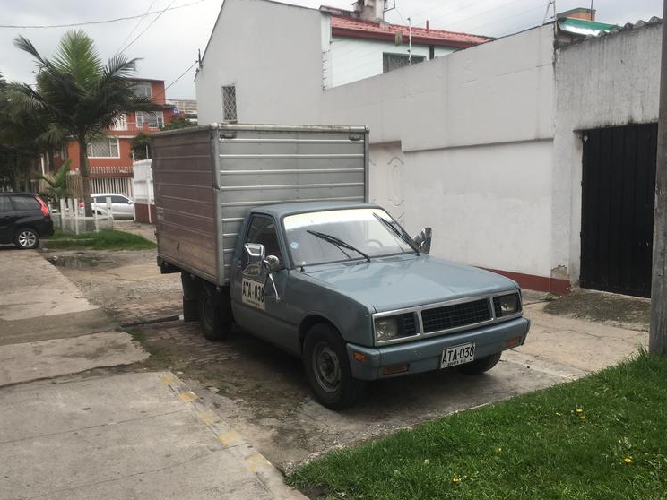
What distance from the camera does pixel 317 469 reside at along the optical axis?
3.96 meters

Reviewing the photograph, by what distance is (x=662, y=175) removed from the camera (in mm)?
4872

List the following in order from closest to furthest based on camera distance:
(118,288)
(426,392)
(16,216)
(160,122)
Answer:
(426,392) → (118,288) → (16,216) → (160,122)

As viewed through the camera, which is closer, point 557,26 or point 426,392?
point 426,392

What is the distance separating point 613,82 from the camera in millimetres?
8162

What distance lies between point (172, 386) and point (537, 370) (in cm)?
345

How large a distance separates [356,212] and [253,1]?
12913 mm

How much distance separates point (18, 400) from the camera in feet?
18.0

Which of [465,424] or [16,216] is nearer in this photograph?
[465,424]

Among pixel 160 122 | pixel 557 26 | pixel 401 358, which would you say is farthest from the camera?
pixel 160 122

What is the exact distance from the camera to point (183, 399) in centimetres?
547

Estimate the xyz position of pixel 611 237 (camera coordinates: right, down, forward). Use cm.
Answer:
(372, -17, 849)

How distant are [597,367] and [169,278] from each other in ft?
28.0

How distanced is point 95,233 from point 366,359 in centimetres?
1715

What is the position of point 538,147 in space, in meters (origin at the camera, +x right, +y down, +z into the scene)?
(3.01, -1.51, 9.33)

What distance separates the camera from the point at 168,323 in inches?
339

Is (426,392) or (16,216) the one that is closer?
(426,392)

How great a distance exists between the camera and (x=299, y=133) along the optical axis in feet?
23.5

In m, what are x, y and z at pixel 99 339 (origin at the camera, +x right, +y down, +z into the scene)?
(-2.88, 1.10, 7.75)

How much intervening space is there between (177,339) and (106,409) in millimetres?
2494

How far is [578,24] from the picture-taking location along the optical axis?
9023 millimetres

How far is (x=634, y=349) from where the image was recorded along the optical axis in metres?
6.51

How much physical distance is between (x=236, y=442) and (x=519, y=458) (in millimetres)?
1973
